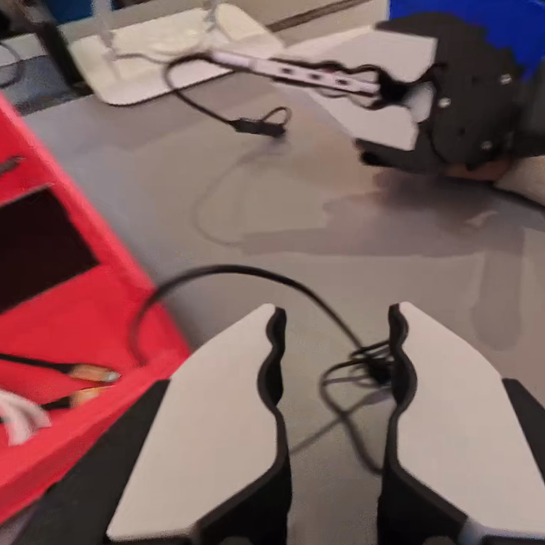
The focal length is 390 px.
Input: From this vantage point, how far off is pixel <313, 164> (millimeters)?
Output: 399
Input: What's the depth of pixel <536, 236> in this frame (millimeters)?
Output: 308
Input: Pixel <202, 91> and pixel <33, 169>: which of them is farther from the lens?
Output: pixel <202, 91>
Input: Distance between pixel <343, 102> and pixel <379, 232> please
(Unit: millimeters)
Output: 106
